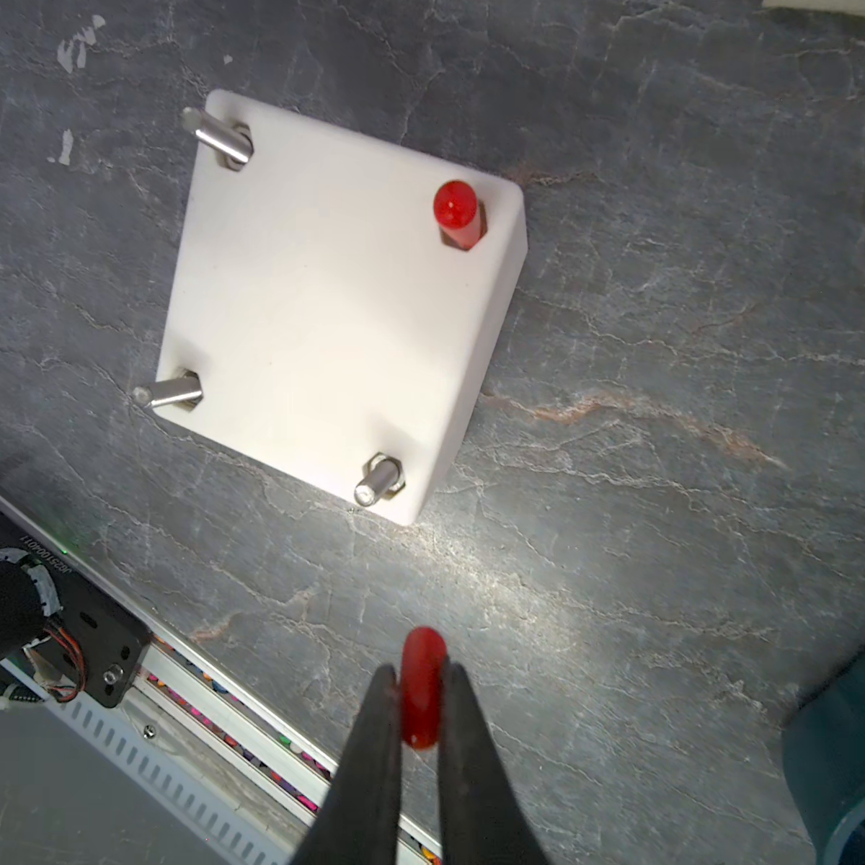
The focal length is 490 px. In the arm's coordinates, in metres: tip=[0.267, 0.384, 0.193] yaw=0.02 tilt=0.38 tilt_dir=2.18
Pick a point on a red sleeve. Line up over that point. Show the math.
Red sleeve: at (424, 695)
Going straight down, the gripper lands at: (416, 697)
Gap right in the picture ≈ 0.003 m
Gap up in the picture ≈ 0.004 m
Picture right, in the arm's axes = (cos(yaw), sin(yaw)) = (cos(0.02), sin(0.02)) = (1.000, 0.020)
Picture up, in the arm's axes = (-sin(yaw), cos(yaw)) = (-0.020, 1.000)
Move = gap right × picture right + gap up × picture up = 0.003 × (1.000, 0.020) + 0.004 × (-0.020, 1.000) = (0.003, 0.004) m
New position = tip + move = (0.267, 0.384) + (0.003, 0.004) = (0.270, 0.388) m
Distance to move = √(0.003² + 0.004²) = 0.005 m
Lined up before the move (within 0.02 m)? 0.005 < 0.02, so yes
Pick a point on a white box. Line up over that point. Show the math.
White box: at (332, 313)
Going straight down, the gripper lands at: (416, 697)
Gap right in the picture ≈ -0.044 m
Gap up in the picture ≈ 0.073 m
Picture right, in the arm's axes = (cos(yaw), sin(yaw)) = (cos(0.02), sin(0.02)) = (1.000, 0.020)
Picture up, in the arm's axes = (-sin(yaw), cos(yaw)) = (-0.020, 1.000)
Move = gap right × picture right + gap up × picture up = -0.044 × (1.000, 0.020) + 0.073 × (-0.020, 1.000) = (-0.045, 0.072) m
New position = tip + move = (0.267, 0.384) + (-0.045, 0.072) = (0.222, 0.456) m
Distance to move = √((-0.045)² + 0.072²) = 0.085 m
Lined up before the move (within 0.02 m)? 0.085 ≥ 0.02, so no
